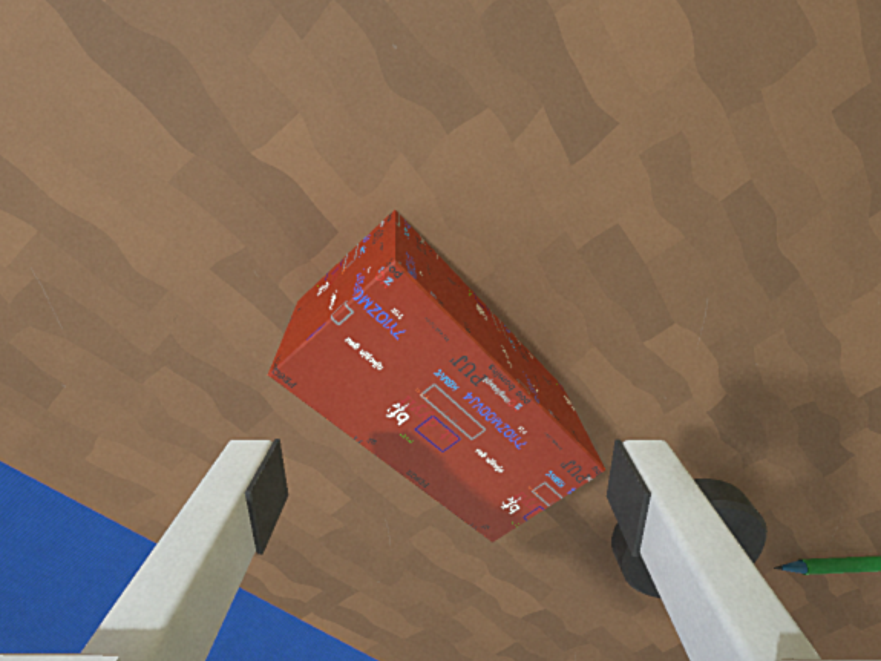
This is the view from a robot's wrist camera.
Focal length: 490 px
the box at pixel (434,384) offset from the fingertips along pointing direction	51 millimetres
jaw alignment to the pen	Right 279 millimetres; down 194 millimetres
left or right from the jaws to pixel (120,497)	Left
camera depth of the pen	339 millimetres
lateral correction for the box	Left 4 millimetres
pixel (120,497) distance to camera	268 millimetres
Up/down to aim the fingers at pixel (120,497) (camera frame)	Down
